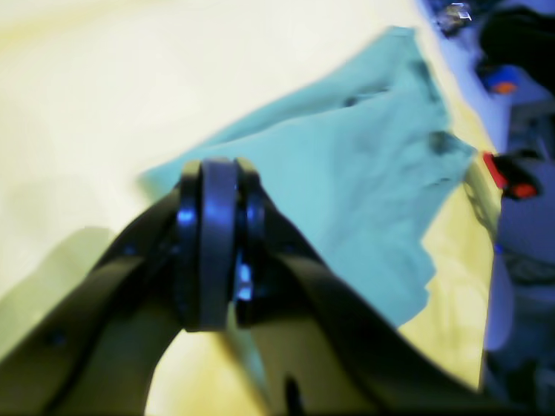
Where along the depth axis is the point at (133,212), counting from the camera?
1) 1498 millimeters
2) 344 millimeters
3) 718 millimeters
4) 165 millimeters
4
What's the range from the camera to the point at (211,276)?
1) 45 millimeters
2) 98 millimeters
2
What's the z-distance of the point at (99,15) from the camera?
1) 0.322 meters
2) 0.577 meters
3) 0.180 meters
3
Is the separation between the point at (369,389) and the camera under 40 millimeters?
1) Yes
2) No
2
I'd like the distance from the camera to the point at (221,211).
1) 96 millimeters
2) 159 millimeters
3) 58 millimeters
1
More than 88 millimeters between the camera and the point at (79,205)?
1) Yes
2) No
1
